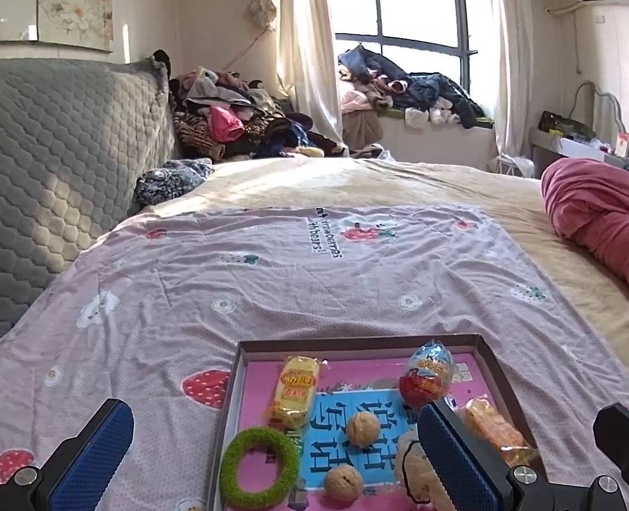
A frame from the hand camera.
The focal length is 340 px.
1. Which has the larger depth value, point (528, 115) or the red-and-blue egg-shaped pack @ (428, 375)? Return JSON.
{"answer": "point (528, 115)"}
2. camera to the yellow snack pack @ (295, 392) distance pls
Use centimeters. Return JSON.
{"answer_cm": 32.1}
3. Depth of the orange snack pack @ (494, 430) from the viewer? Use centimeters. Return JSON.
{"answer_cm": 25.8}
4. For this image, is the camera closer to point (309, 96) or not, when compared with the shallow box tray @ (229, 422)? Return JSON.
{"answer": false}
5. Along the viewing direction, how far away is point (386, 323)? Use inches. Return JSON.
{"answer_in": 18.0}
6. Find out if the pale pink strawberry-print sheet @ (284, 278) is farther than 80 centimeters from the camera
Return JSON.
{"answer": false}
